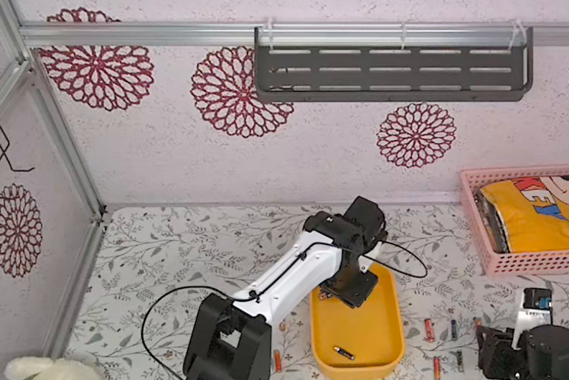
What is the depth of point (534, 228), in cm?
108.3
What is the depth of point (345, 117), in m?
1.116
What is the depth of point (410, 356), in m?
0.998
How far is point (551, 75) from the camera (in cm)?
104.6
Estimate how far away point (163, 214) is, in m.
1.237
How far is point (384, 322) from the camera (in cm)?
103.8
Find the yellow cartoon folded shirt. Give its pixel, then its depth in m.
(560, 212), 1.132 m
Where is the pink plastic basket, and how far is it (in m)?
(526, 218), 1.091 m
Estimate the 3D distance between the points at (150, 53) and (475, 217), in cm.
71.7
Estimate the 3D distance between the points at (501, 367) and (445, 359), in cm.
21.1
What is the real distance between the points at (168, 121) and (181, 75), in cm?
11.8
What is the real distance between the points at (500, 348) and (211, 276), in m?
0.610
